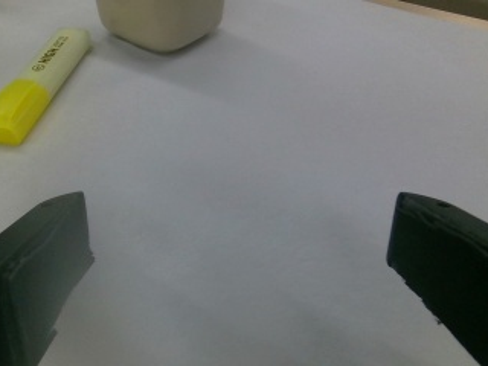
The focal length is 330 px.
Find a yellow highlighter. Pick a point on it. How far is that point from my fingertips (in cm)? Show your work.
Where the fingertips would meet: pixel (234, 201), depth ~ 11.2 cm
Yellow highlighter: pixel (5, 122), depth ~ 16.7 cm
Ahead = object depth - fingertip depth = 16.7 - 11.2 = 5.5 cm
Right of the fingertips ~ -11.2 cm
Down from the fingertips ~ -3.7 cm
Straight-line distance = sqrt(ahead**2 + right**2 + down**2) = sqrt(5.5**2 + (-11.2)**2 + (-3.7)**2) = 13.0 cm
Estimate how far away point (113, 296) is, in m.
0.12
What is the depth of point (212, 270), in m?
0.13
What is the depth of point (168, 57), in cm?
24.6
